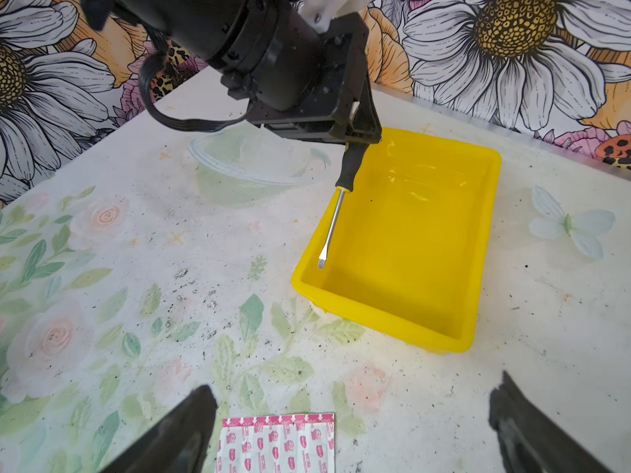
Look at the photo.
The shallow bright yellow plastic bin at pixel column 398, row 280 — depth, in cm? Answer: 35.0 cm.
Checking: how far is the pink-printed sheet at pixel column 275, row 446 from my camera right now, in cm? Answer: 27.9 cm.
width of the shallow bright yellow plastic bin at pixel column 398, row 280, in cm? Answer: 17.5 cm.
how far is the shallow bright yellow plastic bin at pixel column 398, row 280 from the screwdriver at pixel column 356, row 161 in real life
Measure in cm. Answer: 15.3 cm.
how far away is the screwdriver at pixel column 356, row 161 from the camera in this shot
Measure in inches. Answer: 10.6 in.
